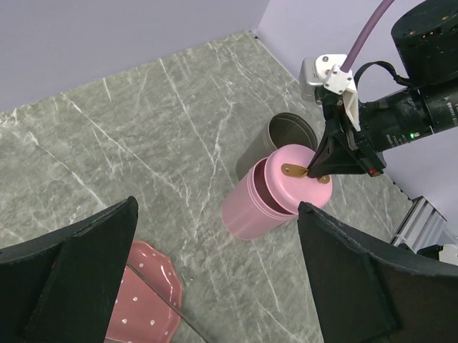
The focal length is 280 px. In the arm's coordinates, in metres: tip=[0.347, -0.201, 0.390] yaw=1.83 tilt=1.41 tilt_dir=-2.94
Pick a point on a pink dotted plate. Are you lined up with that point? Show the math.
Pink dotted plate: pixel (142, 318)
Going straight down, the gripper lands at: (151, 289)
Offset right in the image ≈ -0.009 m
Offset up in the image ≈ -0.041 m
Image right, in the arm's axes = (cos(yaw), sin(yaw)) = (cos(1.83), sin(1.83)) = (-0.256, 0.967)
Image up, in the arm's axes = (-sin(yaw), cos(yaw)) = (-0.967, -0.256)
Move = offset right × image right + offset up × image up = -0.009 × (-0.256, 0.967) + (-0.041) × (-0.967, -0.256) = (0.042, 0.002) m
New position = tip + move = (0.347, -0.201) + (0.042, 0.002) = (0.389, -0.199) m
Length of the move = √(0.042² + 0.002²) = 0.042 m
Lined up (within 0.02 m)? 0.042 ≥ 0.02, so no
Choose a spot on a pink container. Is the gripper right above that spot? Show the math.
Pink container: pixel (265, 200)
Going straight down, the gripper lands at: (151, 289)
Offset right in the image ≈ 0.135 m
Offset up in the image ≈ 0.116 m
Image right, in the arm's axes = (cos(yaw), sin(yaw)) = (cos(1.83), sin(1.83)) = (-0.256, 0.967)
Image up, in the arm's axes = (-sin(yaw), cos(yaw)) = (-0.967, -0.256)
Move = offset right × image right + offset up × image up = 0.135 × (-0.256, 0.967) + 0.116 × (-0.967, -0.256) = (-0.147, 0.101) m
New position = tip + move = (0.347, -0.201) + (-0.147, 0.101) = (0.200, -0.100) m
Length of the move = √((-0.147)² + 0.101²) = 0.178 m
Lined up (within 0.02 m)? 0.178 ≥ 0.02, so no
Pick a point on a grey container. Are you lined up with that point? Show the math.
Grey container: pixel (287, 128)
Going straight down, the gripper lands at: (151, 289)
Offset right in the image ≈ 0.214 m
Offset up in the image ≈ 0.302 m
Image right, in the arm's axes = (cos(yaw), sin(yaw)) = (cos(1.83), sin(1.83)) = (-0.256, 0.967)
Image up, in the arm's axes = (-sin(yaw), cos(yaw)) = (-0.967, -0.256)
Move = offset right × image right + offset up × image up = 0.214 × (-0.256, 0.967) + 0.302 × (-0.967, -0.256) = (-0.347, 0.130) m
New position = tip + move = (0.347, -0.201) + (-0.347, 0.130) = (0.000, -0.071) m
Length of the move = √((-0.347)² + 0.130²) = 0.371 m
Lined up (within 0.02 m)? 0.371 ≥ 0.02, so no
